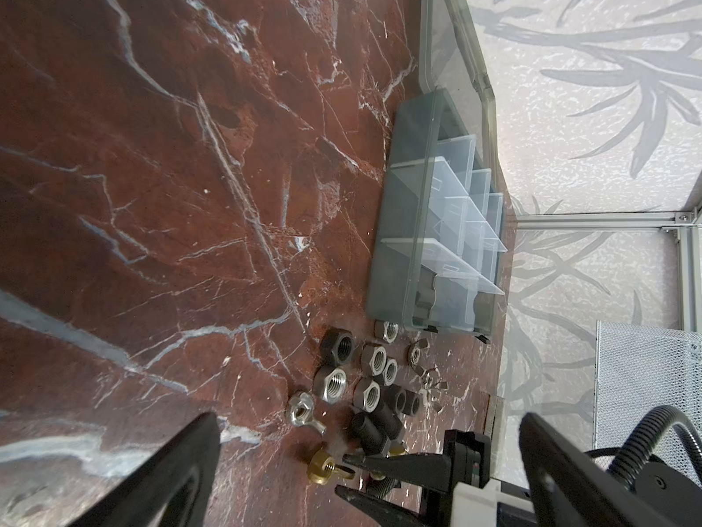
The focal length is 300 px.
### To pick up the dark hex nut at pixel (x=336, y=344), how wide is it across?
For the dark hex nut at pixel (x=336, y=344), the width is 3 centimeters.

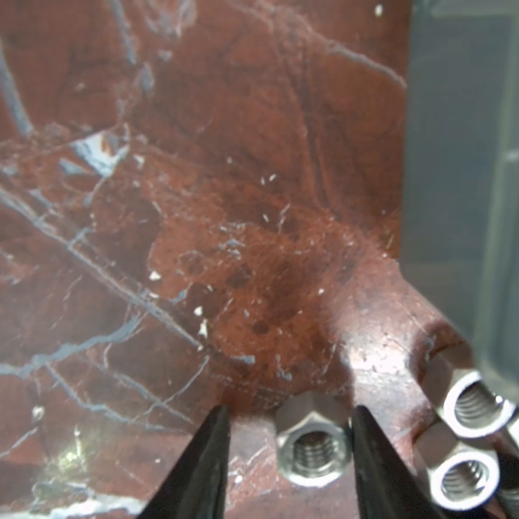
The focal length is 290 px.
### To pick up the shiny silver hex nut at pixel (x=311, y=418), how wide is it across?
For the shiny silver hex nut at pixel (x=311, y=418), the width is 2 centimeters.

